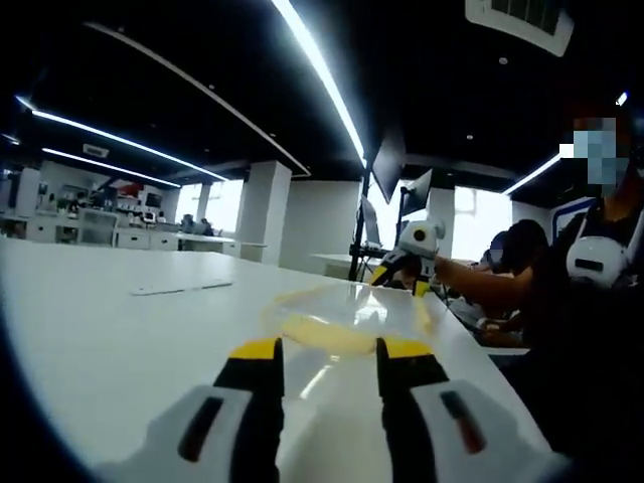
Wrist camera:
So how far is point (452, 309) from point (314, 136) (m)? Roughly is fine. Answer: It comes to 3.5 m.
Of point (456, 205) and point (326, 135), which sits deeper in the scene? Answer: That would be point (456, 205).
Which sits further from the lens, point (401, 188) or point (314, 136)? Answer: Point (314, 136) is further.
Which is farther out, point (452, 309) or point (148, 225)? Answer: Point (148, 225) is further away.
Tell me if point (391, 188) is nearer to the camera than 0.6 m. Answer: no
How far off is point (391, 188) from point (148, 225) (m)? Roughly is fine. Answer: approx 5.3 m
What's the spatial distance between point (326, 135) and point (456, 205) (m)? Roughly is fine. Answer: ~3.4 m
